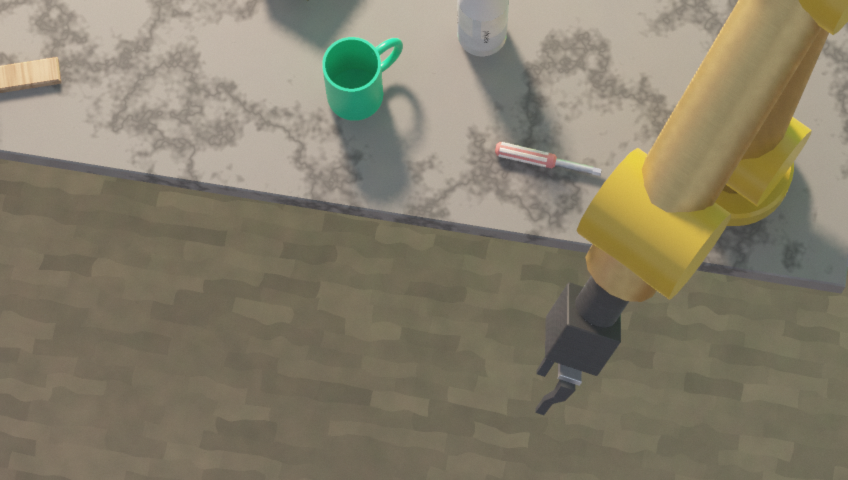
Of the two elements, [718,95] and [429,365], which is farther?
[429,365]

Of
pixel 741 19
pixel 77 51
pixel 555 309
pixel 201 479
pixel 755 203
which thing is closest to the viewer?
pixel 741 19

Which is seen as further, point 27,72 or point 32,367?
point 32,367

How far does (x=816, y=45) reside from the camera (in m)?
2.078

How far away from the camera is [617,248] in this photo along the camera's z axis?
207.2cm

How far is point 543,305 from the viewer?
3.289 meters

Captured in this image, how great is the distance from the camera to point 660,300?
328.9 centimetres

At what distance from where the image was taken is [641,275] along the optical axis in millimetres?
2079

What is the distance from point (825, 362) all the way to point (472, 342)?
523 millimetres

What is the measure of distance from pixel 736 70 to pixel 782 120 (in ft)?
0.907

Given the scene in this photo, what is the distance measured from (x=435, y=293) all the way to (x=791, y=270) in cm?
93.5

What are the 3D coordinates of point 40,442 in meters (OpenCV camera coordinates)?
(-0.564, 0.298, 3.234)

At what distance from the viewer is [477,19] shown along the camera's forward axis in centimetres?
243.2

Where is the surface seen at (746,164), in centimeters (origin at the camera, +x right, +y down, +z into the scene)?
(34.3, -8.0, 233.9)

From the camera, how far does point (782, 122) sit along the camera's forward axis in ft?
7.399

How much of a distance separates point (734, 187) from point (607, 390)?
36.35 inches

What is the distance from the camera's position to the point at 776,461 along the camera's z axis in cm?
321.2
